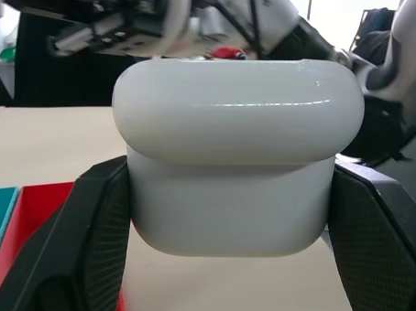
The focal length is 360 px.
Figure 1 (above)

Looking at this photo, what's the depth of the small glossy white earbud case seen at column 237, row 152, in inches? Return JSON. {"value_in": 2.9}
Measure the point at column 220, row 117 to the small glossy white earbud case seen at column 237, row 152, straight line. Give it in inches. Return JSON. {"value_in": 0.3}
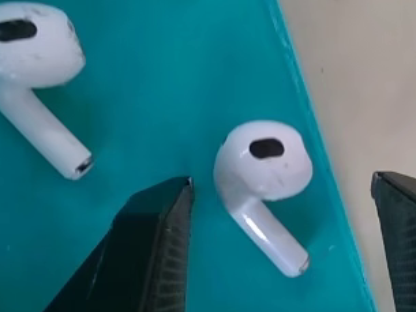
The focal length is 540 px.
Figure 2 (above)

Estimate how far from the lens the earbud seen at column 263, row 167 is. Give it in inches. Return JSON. {"value_in": 4.3}
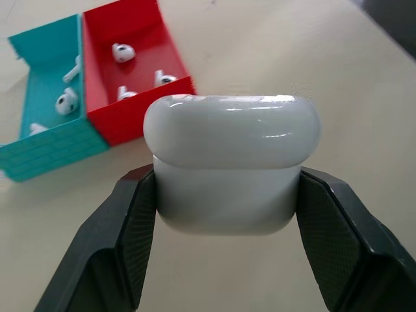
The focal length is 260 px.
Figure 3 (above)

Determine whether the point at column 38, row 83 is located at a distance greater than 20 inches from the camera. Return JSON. {"value": false}
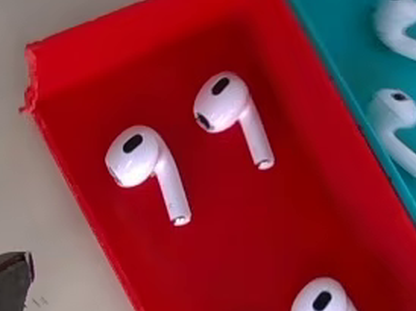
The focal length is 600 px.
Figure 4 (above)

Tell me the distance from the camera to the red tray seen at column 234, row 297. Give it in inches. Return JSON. {"value_in": 8.3}
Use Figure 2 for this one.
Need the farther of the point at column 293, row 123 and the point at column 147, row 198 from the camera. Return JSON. {"value": "point at column 293, row 123"}
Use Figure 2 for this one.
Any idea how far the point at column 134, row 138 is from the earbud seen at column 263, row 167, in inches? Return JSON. {"value_in": 1.2}
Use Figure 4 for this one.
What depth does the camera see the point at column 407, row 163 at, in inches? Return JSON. {"value_in": 9.4}
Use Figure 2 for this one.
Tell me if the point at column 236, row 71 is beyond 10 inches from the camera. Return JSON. {"value": false}
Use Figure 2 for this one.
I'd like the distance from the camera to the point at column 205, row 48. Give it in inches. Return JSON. {"value_in": 4.7}
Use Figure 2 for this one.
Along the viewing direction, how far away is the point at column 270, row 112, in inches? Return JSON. {"value_in": 4.8}
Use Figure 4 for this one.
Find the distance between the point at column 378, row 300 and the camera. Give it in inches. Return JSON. {"value_in": 8.8}
